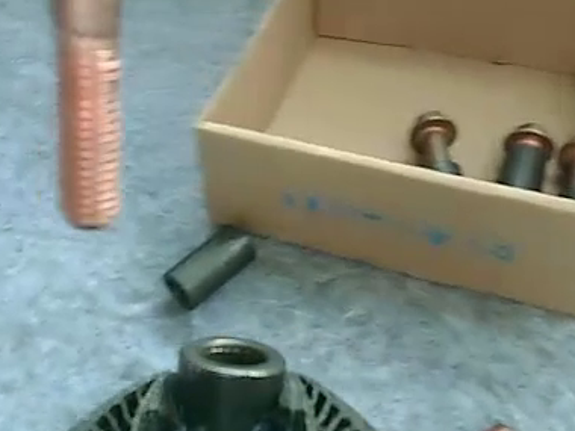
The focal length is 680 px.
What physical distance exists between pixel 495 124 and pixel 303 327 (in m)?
0.137

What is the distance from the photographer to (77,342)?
0.251 meters

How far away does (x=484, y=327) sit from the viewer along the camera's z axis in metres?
0.250

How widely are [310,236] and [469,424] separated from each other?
0.300 feet

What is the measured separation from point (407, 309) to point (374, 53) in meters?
0.154

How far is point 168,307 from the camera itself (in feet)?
0.854

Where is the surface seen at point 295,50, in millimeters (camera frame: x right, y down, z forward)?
(4, -80, 339)

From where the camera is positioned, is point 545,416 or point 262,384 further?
point 545,416

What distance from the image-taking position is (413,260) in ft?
0.849

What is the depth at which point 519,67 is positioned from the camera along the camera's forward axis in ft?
1.120

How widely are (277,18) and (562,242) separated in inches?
6.19

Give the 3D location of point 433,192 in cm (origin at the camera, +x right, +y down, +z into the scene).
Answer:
(4.9, -0.7, 23.1)

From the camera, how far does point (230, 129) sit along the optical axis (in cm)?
24.5

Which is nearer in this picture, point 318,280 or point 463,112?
point 318,280

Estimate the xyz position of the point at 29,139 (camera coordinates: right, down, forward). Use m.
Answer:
(-0.126, -0.037, 0.332)

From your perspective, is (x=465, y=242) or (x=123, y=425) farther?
(x=465, y=242)

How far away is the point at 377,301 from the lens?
0.261 metres

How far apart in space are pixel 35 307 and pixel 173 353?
6.0cm

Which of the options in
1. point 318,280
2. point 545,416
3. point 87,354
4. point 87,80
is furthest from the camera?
point 318,280

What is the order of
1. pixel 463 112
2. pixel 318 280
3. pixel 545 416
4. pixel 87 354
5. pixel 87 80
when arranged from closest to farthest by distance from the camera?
pixel 87 80, pixel 545 416, pixel 87 354, pixel 318 280, pixel 463 112

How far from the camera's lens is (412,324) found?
253 millimetres

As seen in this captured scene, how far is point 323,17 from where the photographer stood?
35.7 centimetres

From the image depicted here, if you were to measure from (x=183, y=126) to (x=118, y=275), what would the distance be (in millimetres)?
95
